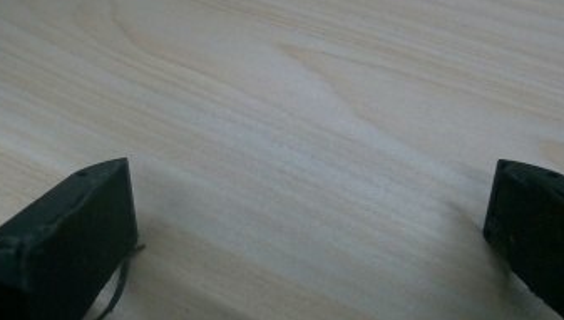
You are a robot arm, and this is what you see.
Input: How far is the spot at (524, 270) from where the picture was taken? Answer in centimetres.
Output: 7.7
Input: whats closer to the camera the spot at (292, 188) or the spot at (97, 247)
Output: spot at (97, 247)
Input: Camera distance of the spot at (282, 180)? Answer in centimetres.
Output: 10.5
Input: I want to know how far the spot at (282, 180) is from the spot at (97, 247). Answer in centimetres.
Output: 5.2
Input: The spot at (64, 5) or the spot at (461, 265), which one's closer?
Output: spot at (461, 265)
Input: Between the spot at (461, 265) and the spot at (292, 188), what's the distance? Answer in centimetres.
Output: 4.8
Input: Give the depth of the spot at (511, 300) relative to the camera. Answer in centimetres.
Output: 9.2
